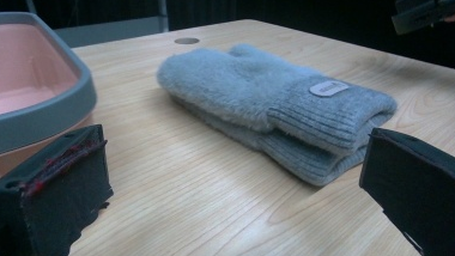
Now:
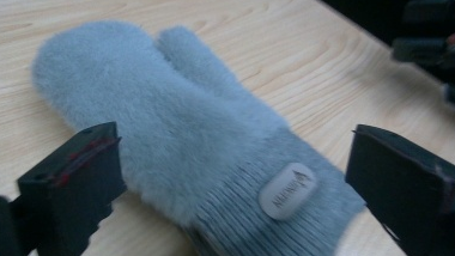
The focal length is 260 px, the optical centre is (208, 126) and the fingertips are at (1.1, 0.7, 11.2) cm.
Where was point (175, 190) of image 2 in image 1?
[255, 100]
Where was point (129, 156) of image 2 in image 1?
[224, 94]
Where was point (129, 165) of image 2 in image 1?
[224, 98]
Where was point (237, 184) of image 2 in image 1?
[294, 88]
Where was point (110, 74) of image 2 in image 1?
[206, 62]
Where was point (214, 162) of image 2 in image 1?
[277, 83]
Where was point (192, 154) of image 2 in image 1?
[263, 82]
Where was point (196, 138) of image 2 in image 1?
[264, 76]
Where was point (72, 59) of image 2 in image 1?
[182, 61]
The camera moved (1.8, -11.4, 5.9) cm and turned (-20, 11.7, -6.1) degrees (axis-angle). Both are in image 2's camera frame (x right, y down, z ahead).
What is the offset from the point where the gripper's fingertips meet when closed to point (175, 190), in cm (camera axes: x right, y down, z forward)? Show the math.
Same point in image 1: (255, 100)
Lens distortion: small
With the camera's turn undone = (255, 100) rotated by (20, -11.7, 6.1) degrees = (211, 5)
Parallax in y = 5 - 190 = -185 px
Pixels from centre = 5 - 126 = -121 px
Depth = (focal length · move down - pixels from centre · move ahead) / parallax = (260 · (-11.4) - (-121) · 5.9) / (-185) = (-2964 - (-713.9)) / (-185) = -2250.1 / (-185) = 12.2 cm
Right of the camera = (x - centre x) · depth / focal length = (175 - 208) · 12.2 / 260 = -1.5 cm
Down from the camera = (y - centre y) · depth / focal length = (190 - 126) · 12.2 / 260 = 3.0 cm
From the fingertips = (right, down, depth) - fingertips = (-1.5, 3.0, 12.2) - (1.1, 0.7, 11.2) = (-2.6, 2.3, 1.0) cm
Between the fingers? no
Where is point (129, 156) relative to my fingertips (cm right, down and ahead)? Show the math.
Same point in image 1: (224, 94)
Lens distortion: small
With the camera's turn undone = (224, 94) rotated by (20, -11.7, 6.1) degrees = (178, -8)
Parallax in y = -8 - 156 = -164 px
Pixels from centre = -8 - 126 = -134 px
Depth = (focal length · move down - pixels from centre · move ahead) / parallax = (260 · (-11.4) - (-134) · 5.9) / (-164) = (-2964 - (-790.6)) / (-164) = -2173.4 / (-164) = 13.3 cm
Right of the camera = (x - centre x) · depth / focal length = (129 - 208) · 13.3 / 260 = -4.0 cm
Down from the camera = (y - centre y) · depth / focal length = (156 - 126) · 13.3 / 260 = 1.5 cm
From the fingertips = (right, down, depth) - fingertips = (-4.0, 1.5, 13.3) - (1.1, 0.7, 11.2) = (-5.1, 0.8, 2.1) cm
Between the fingers? no
